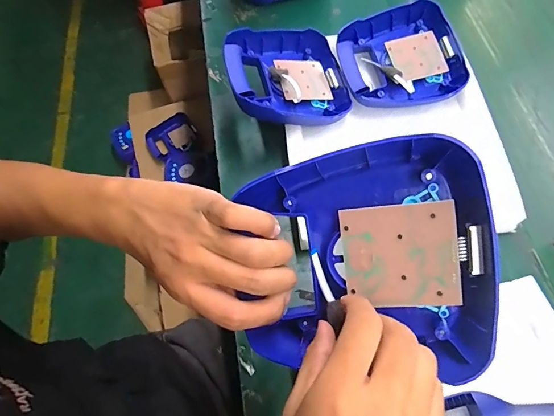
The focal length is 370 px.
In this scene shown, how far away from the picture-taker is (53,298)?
4.097 feet

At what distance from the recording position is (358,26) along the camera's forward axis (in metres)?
0.584

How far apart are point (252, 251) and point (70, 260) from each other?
124.6 cm

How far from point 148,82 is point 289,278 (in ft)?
5.183

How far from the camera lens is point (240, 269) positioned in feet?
0.851

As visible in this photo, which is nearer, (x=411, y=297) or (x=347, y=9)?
(x=411, y=297)

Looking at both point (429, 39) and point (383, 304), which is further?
point (429, 39)

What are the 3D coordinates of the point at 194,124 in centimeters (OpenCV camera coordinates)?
(-30.9, -31.3, 140.1)

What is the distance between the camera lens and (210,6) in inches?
28.64

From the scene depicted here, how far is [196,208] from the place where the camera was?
11.03 inches

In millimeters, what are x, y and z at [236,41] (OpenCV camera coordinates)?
(-58, -238, 534)

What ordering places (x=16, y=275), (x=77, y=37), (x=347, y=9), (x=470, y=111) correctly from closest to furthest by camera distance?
(x=470, y=111) < (x=347, y=9) < (x=16, y=275) < (x=77, y=37)

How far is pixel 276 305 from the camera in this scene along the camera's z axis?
0.272m

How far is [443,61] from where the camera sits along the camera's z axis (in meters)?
0.575

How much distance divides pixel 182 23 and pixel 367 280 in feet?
4.962

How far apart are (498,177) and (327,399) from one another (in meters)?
0.427

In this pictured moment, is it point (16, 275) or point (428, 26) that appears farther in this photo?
point (16, 275)

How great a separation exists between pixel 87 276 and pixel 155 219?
1171 millimetres

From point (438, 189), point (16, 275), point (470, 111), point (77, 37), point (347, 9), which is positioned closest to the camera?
point (438, 189)

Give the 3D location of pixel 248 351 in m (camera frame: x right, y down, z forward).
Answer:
(-0.035, 0.176, 0.460)

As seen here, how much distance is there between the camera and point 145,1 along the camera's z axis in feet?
4.962

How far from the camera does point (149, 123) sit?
53.72 inches

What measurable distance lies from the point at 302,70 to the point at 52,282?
3.754 ft
